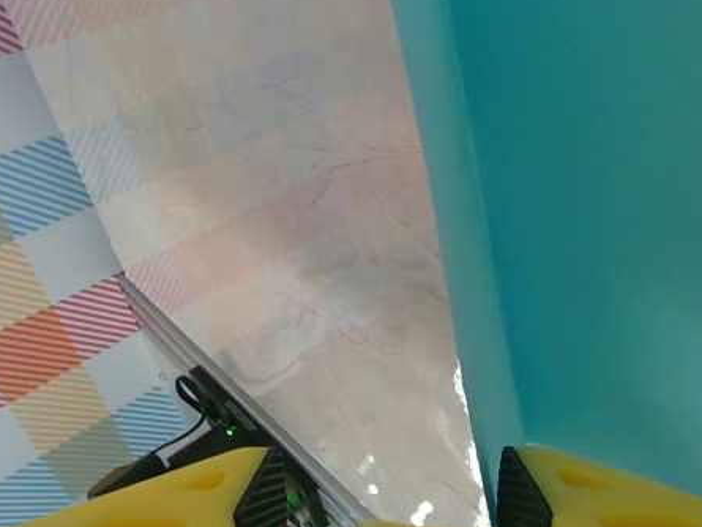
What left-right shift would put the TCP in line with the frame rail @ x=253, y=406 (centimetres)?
10.4cm left
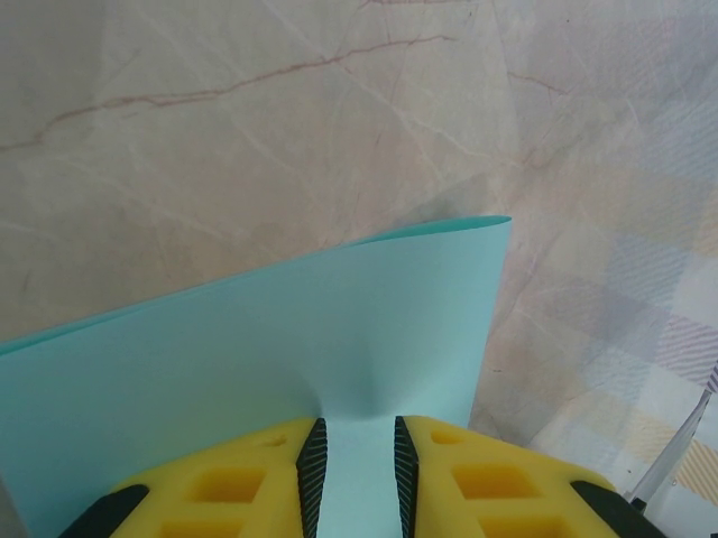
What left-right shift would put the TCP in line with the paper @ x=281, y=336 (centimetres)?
1.3cm left
